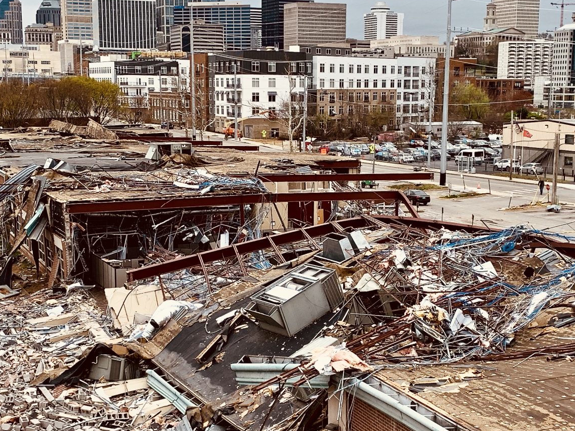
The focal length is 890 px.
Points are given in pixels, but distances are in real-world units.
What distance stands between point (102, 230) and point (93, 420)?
1684 centimetres

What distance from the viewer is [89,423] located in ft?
70.0

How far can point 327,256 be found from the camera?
86.5 ft

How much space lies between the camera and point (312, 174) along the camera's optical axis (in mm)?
43650

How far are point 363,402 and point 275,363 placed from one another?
5.09 metres

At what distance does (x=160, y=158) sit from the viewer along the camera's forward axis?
54497mm

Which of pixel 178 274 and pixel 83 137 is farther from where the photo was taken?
pixel 83 137

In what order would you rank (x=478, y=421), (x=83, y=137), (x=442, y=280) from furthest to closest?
(x=83, y=137) > (x=442, y=280) > (x=478, y=421)

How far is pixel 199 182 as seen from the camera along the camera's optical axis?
42706 mm

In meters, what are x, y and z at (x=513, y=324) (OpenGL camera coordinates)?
(4.56, -2.20, -17.73)

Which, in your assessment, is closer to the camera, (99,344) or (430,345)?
(430,345)

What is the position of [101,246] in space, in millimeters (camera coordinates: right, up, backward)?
(-7864, -1359, -37562)

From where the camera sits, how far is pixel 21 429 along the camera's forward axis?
69.6 ft

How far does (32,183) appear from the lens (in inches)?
1690

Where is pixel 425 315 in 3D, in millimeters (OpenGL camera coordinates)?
(2763, -2008, -17606)

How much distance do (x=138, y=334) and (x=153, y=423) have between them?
482 cm

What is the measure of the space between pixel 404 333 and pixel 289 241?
41.9ft

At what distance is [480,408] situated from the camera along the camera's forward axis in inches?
506

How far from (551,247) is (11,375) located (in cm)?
1549

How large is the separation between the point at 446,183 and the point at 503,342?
58639 mm

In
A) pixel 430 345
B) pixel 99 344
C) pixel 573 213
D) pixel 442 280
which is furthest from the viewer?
pixel 573 213

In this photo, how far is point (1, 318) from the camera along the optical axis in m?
31.7

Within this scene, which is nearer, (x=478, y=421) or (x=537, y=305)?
(x=478, y=421)
